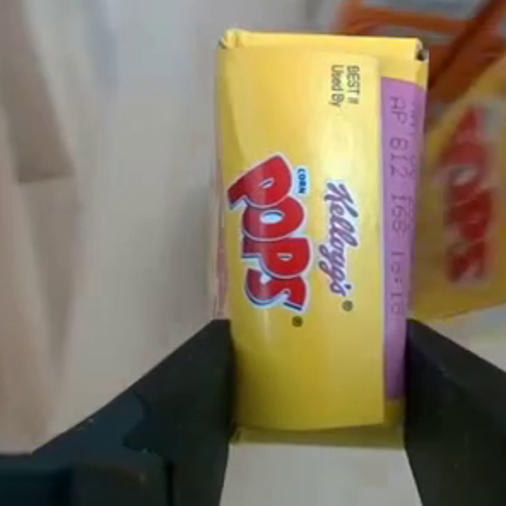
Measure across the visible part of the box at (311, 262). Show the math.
Real span: about 6.9 cm
Edges: (303, 439), (323, 36)
Span in the image = sqrt((323 - 303)^2 + (439 - 36)^2) = 403 px
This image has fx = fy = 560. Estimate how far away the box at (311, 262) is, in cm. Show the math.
Depth = focal length * real span / span in the image = 560 * 6.9 / 403 = 9.6 cm
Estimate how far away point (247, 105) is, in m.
0.097
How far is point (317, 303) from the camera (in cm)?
9.2
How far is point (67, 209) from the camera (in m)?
0.375
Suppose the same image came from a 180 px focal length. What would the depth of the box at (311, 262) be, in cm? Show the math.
Depth = focal length * real span / span in the image = 180 * 6.9 / 403 = 3.1 cm
